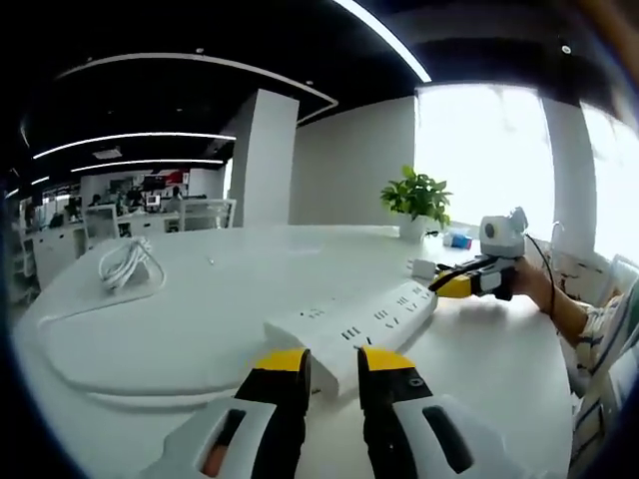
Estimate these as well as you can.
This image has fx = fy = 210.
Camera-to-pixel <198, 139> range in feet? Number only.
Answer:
12.5
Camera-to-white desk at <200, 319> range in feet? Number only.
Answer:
0.7
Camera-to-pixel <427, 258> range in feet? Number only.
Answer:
2.0
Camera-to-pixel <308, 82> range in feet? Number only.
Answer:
7.6
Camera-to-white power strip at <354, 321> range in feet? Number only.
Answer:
0.6
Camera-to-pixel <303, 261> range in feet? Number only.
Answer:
1.6
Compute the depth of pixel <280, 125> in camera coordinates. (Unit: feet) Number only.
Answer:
9.5
